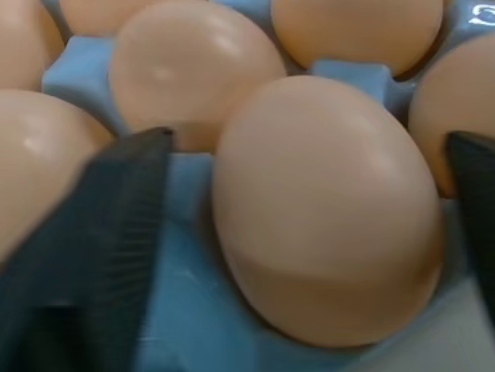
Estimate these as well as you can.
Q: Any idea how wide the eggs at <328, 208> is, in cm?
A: Close to 3.8 cm.
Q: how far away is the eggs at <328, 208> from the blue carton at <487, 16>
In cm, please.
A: Roughly 7.9 cm in a straight line.
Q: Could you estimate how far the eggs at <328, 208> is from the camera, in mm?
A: The eggs at <328, 208> sits about 82 mm away.
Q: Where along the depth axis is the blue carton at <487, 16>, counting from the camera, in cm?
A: Around 13.3 cm.
